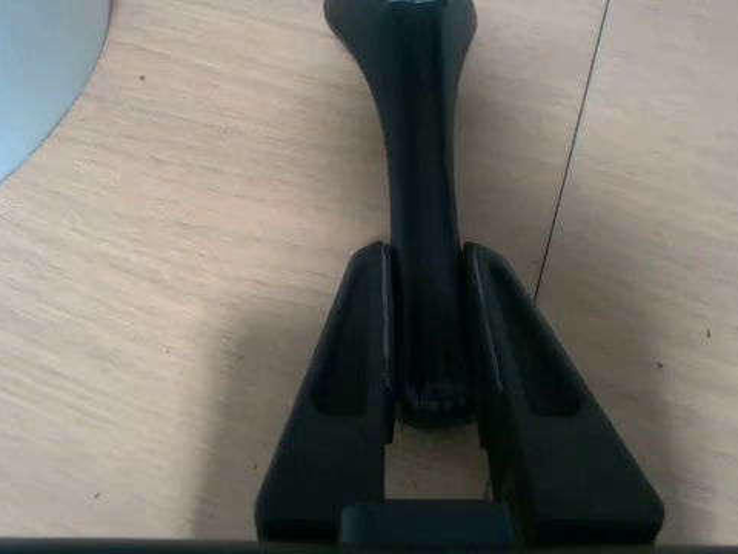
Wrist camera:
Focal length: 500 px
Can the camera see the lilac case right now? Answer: no
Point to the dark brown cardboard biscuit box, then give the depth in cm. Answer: not in view
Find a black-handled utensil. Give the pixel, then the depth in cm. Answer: column 415, row 125, 13 centimeters
